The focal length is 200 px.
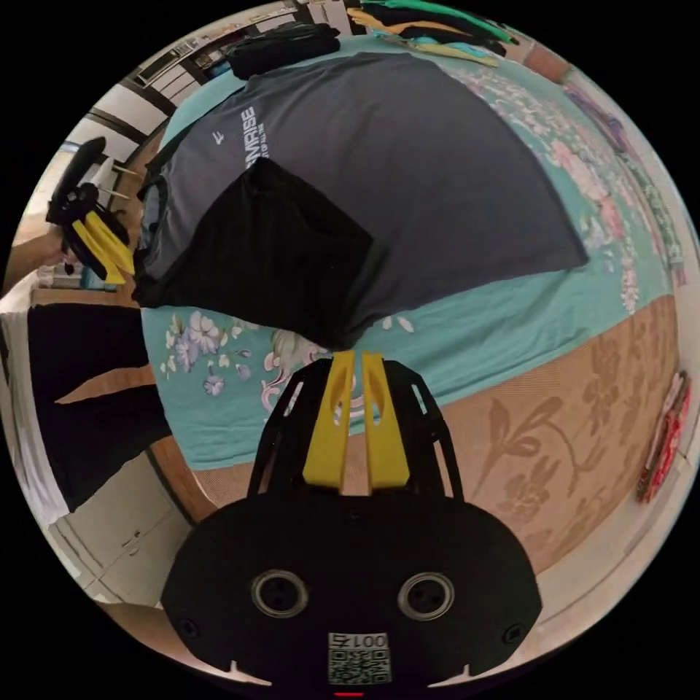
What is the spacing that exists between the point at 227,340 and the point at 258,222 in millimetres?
171

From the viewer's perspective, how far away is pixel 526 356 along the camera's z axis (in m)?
0.240

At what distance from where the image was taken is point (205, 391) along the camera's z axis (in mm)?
267

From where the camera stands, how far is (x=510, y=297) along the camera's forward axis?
230 millimetres

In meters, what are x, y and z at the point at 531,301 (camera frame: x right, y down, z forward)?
(0.265, -0.084, 0.227)

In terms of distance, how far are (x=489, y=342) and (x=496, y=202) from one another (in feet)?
0.707

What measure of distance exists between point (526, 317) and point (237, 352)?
0.417m

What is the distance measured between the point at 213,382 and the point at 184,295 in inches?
5.64

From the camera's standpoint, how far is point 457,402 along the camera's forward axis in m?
0.257

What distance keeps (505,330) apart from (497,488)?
0.919ft

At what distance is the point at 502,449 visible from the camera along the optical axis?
261 mm

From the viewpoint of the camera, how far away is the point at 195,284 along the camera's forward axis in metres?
0.242

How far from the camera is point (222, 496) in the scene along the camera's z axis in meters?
0.290

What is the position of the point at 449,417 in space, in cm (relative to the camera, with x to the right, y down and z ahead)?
(13.6, 8.2, 26.0)

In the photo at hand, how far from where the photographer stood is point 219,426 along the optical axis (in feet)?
0.892

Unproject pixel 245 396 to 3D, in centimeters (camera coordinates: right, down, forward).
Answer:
(-15.1, 5.4, 26.7)

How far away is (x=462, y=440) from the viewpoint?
0.263 meters

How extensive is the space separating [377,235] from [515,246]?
209mm
